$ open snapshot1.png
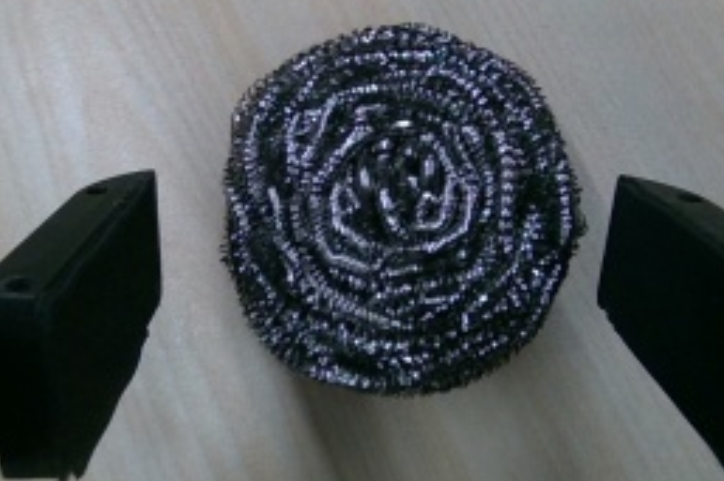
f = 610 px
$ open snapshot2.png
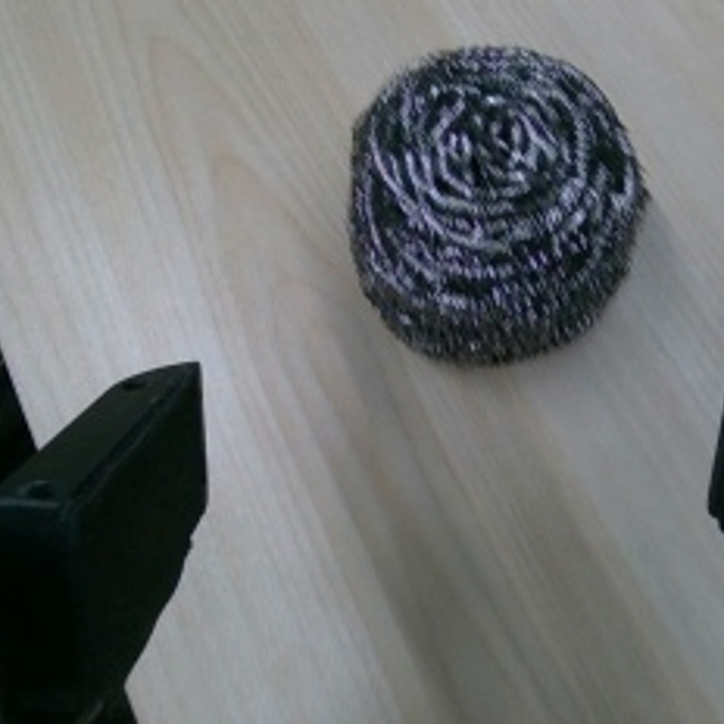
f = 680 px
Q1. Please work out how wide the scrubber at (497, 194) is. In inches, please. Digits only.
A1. 2

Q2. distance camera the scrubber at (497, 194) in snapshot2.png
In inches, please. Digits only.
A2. 5

